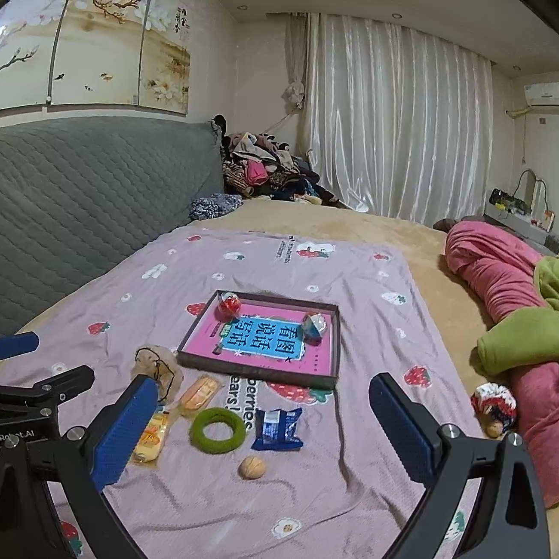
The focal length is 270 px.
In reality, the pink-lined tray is 31.8 centimeters wide.
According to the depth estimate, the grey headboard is 80.7 centimeters from the camera.
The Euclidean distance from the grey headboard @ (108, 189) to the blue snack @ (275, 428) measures 97.1 centimeters.
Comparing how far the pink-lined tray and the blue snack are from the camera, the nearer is the blue snack.
